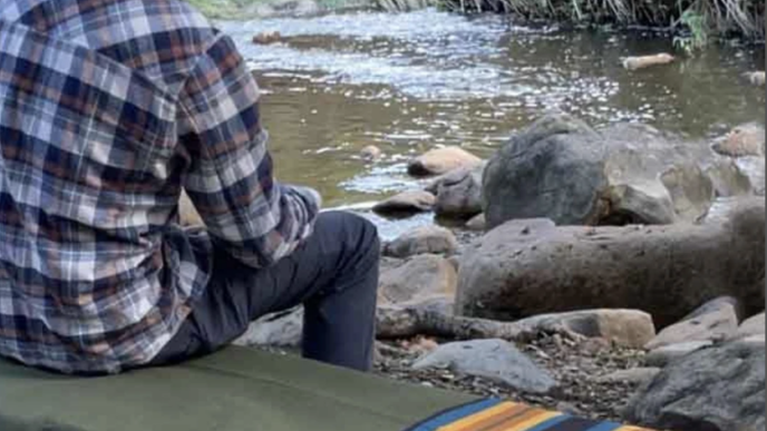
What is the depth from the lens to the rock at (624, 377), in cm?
456.6
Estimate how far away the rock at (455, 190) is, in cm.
927.3
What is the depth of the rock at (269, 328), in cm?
513.7
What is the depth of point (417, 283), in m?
6.812
